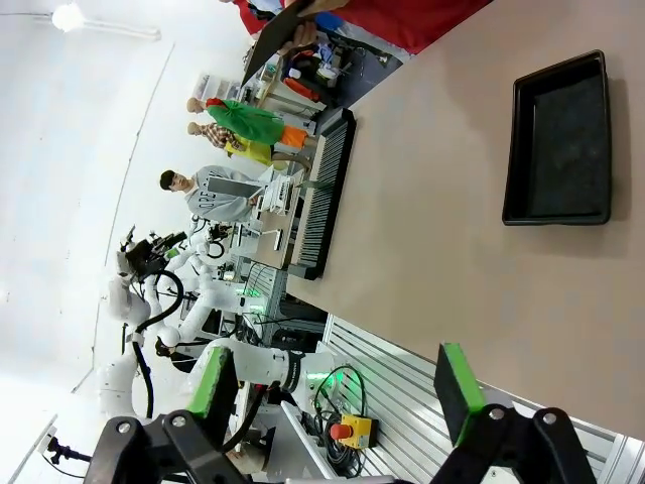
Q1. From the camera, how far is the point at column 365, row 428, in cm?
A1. 78.1 cm.

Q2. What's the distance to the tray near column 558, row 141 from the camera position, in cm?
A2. 32.9 cm.

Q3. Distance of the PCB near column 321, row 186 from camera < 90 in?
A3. Yes.

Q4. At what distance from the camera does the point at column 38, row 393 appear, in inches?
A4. 128.3 in.

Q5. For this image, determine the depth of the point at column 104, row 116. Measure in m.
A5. 4.392 m.

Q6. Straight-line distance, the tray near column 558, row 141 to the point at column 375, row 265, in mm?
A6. 433 mm.

